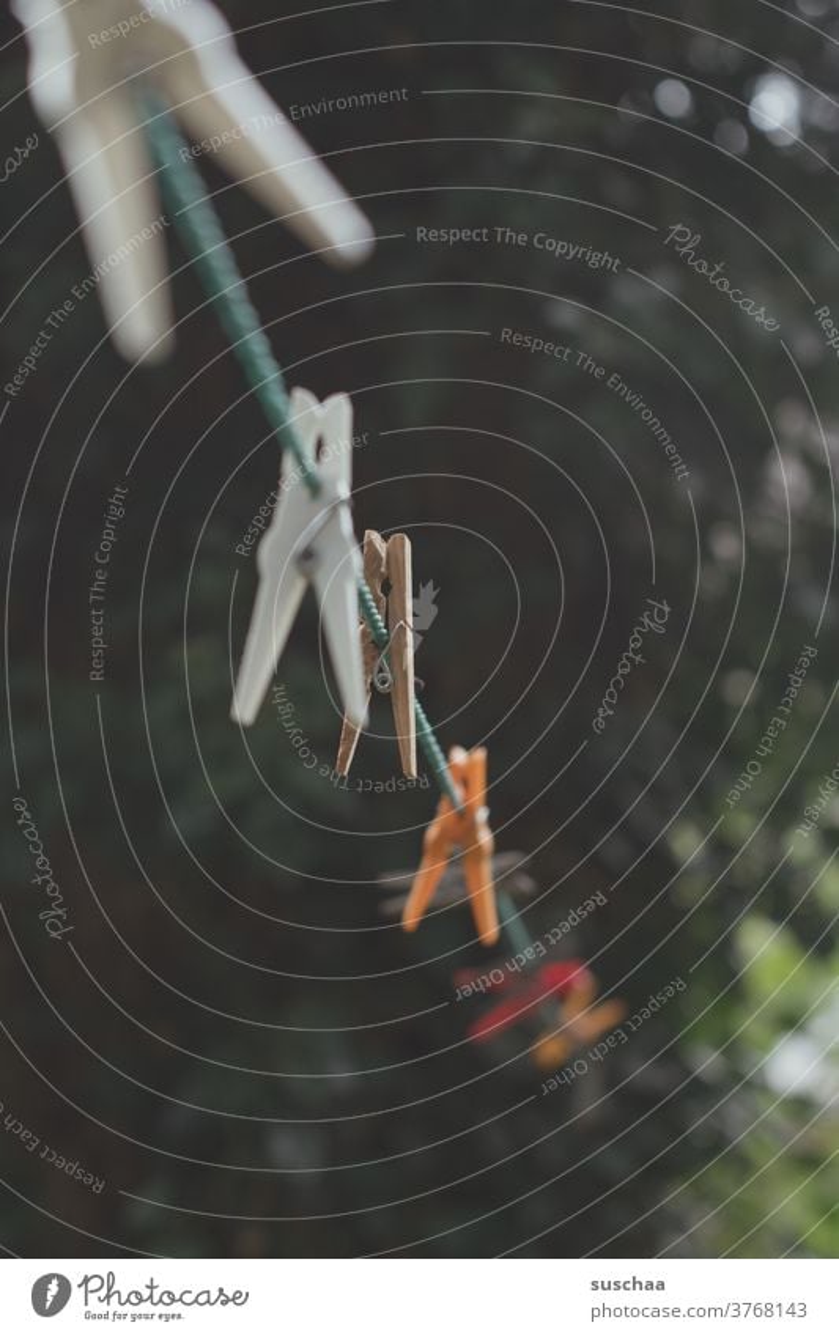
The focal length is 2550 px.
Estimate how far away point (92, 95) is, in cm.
55.5
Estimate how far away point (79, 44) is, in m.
0.551
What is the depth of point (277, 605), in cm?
63.9
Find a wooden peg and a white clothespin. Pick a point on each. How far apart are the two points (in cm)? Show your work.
Wooden peg: at (403, 647), depth ≈ 66.5 cm
White clothespin: at (309, 562), depth ≈ 62.6 cm
Offset across the image ≈ 3.1 cm
Depth offset = 66.5 - 62.6 = 3.9 cm
Total distance = √(offset across the image² + depth offset²) = √(3.1² + 3.9²) = 5.0 cm
